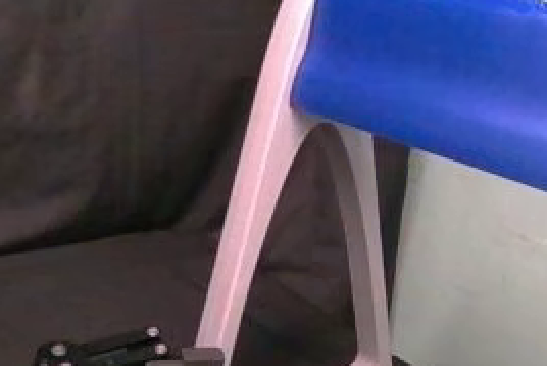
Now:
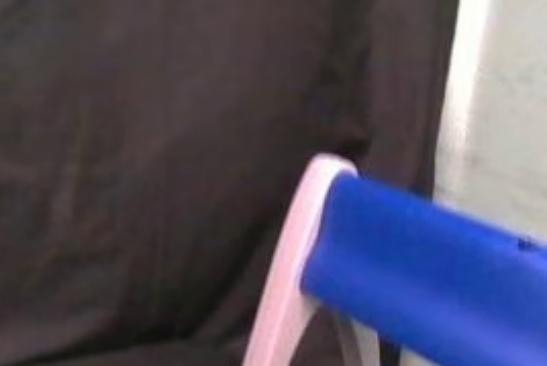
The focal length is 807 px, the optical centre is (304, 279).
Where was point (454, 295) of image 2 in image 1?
[461, 77]
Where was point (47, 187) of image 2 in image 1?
[12, 54]
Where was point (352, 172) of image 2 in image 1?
out of view
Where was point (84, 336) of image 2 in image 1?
[60, 221]
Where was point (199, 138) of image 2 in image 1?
[173, 2]
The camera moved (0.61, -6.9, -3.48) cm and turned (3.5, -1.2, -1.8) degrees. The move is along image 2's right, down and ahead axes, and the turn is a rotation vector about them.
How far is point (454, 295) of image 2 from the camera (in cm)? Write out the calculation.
Match in image 1: (461, 77)
Lens distortion: small
Without the rotation = (461, 77) rotated by (-3.5, 1.2, 1.8) degrees = (482, 133)
Parallax in y = 133 − 295 = -162 px
Pixels from centre = 133 − 279 = -146 px
Depth = (focal length × move down − pixels from centre × move ahead) / parallax = (807 × (-6.9) − (-146) × (-3.48)) / (-162) = (-5568.3 − 508.08) / (-162) = -6076.38 / (-162) = 37.5 cm
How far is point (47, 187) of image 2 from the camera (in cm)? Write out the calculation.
Match in image 1: (12, 54)
Lens distortion: small
Without the rotation = (12, 54) rotated by (-3.5, 1.2, 1.8) degrees = (42, 99)
Parallax in y = 99 − 187 = -88 px
Pixels from centre = 99 − 279 = -180 px
Depth = (focal length × move down − pixels from centre × move ahead) / parallax = (807 × (-6.9) − (-180) × (-3.48)) / (-88) = (-5568.3 − 626.4) / (-88) = -6194.7 / (-88) = 70.4 cm
